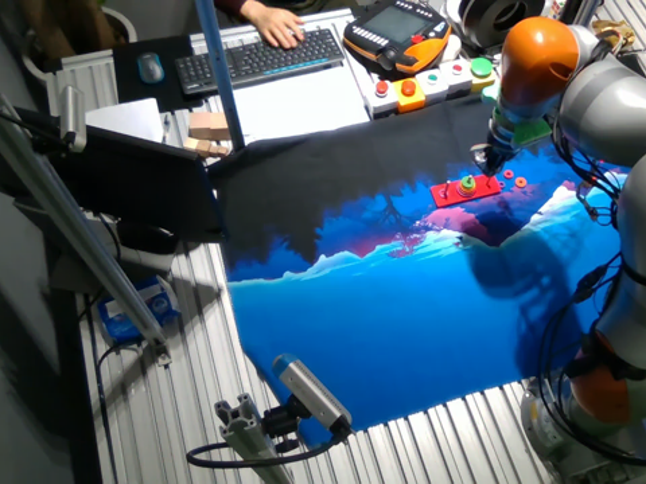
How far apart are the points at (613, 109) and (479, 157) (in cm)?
45.9
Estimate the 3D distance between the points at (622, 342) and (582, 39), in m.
0.507
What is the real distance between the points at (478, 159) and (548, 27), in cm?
35.6
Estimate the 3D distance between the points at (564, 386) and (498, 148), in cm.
49.9
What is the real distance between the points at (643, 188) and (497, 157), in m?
0.582
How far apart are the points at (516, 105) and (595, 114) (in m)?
0.255
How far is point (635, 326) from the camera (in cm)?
88.4
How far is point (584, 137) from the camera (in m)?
0.886
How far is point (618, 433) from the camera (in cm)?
98.7
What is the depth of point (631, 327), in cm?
89.1
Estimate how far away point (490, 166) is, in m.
1.336
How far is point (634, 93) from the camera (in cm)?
84.7
